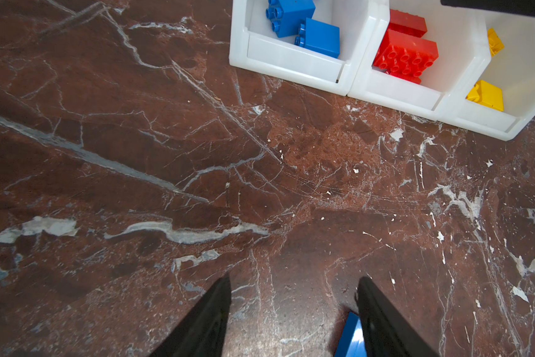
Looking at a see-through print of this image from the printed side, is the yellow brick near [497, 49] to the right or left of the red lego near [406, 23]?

right

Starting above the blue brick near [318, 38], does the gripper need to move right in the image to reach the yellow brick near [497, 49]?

yes

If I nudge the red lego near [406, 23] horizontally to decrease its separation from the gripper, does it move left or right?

left

